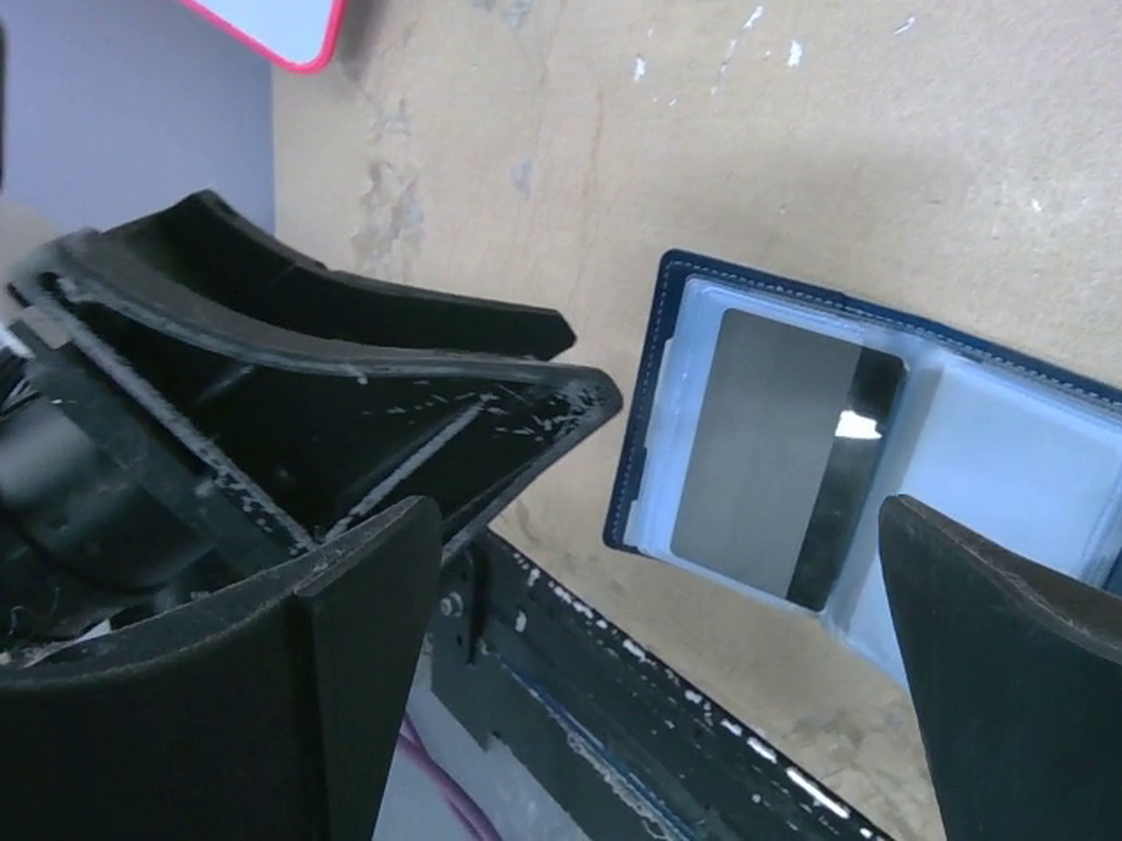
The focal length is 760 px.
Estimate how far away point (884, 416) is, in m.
0.21
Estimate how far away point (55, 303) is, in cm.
14.6
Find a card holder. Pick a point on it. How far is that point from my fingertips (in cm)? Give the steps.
Where the fingertips would meet: pixel (658, 511), depth ≈ 15.0 cm
Card holder: pixel (819, 403), depth ≈ 22.0 cm
Forward = object depth − fingertip depth = 22.0 − 15.0 = 7.0 cm
Right of the fingertips ≈ 4.6 cm
Down from the fingertips ≈ -2.4 cm
Straight-line distance = √(forward² + right² + down²) = √(7.0² + 4.6² + (-2.4)²) = 8.7 cm
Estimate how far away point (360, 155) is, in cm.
45.7
